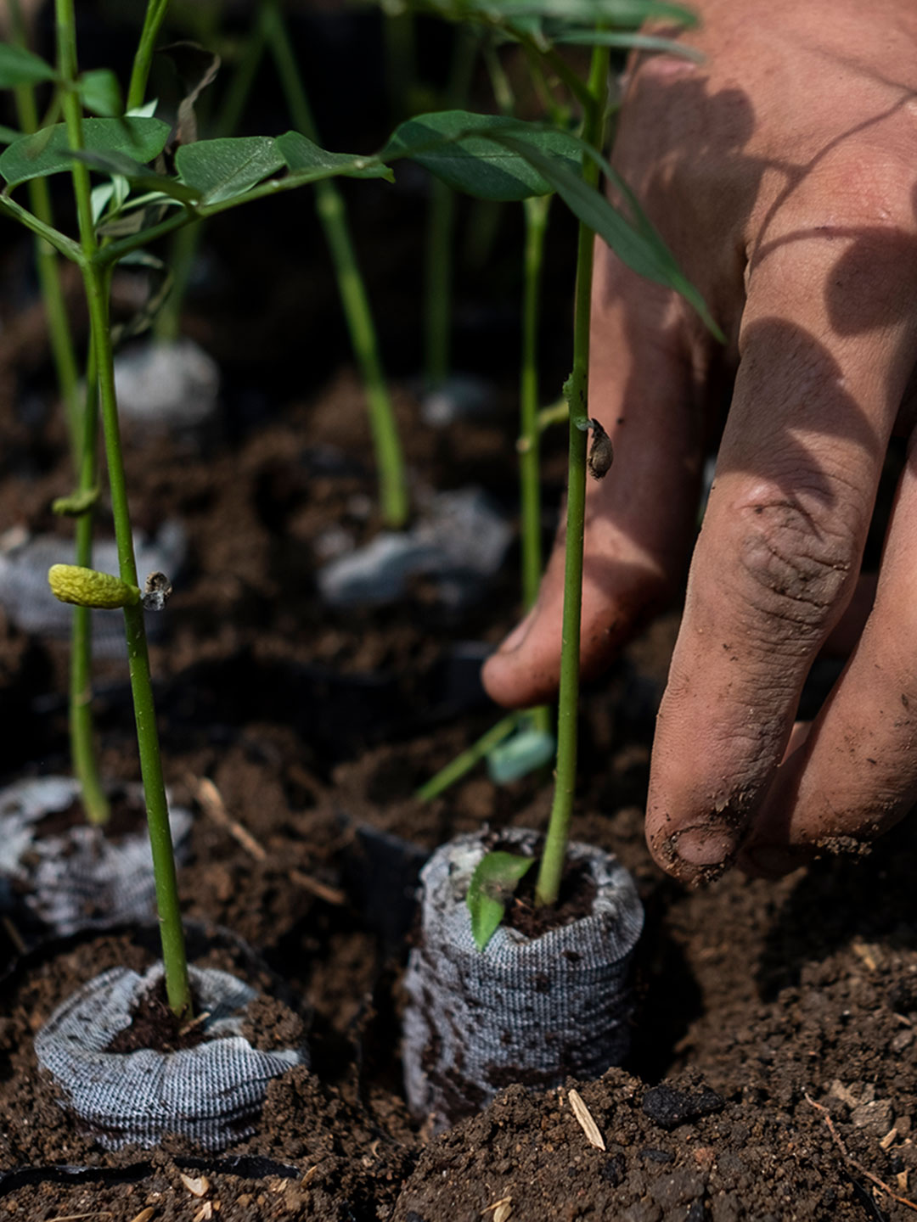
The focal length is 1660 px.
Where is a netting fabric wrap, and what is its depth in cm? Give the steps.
Location: (514, 989)
Edges: (410, 1104), (625, 871)
Span in pixels = sqrt((625 - 410)**2 + (1104 - 871)**2) = 317 px
Physical span ~ 5.5 cm
Depth = focal length * physical span / span in pixels = 1660 * 5.5 / 317 = 28.8 cm
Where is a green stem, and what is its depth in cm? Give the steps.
Location: (572, 524)
Edges: (554, 902), (597, 47)
Span in pixels = sqrt((597 - 554)**2 + (902 - 47)**2) = 856 px
Physical span ~ 13.7 cm
Depth = focal length * physical span / span in pixels = 1660 * 13.7 / 856 = 26.6 cm
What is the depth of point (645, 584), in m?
0.315
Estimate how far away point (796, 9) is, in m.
0.305
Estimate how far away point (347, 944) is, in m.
0.358
